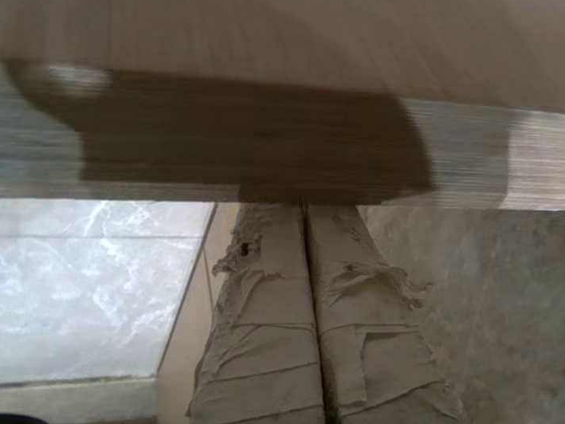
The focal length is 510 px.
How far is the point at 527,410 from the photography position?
15.71 inches

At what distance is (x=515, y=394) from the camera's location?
0.411 m

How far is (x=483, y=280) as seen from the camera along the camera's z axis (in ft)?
1.461

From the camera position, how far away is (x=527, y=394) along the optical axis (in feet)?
1.314

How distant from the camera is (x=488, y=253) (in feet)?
1.434

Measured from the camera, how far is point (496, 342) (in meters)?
0.431

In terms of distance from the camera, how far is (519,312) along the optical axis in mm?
408

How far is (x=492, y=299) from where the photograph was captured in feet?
1.422
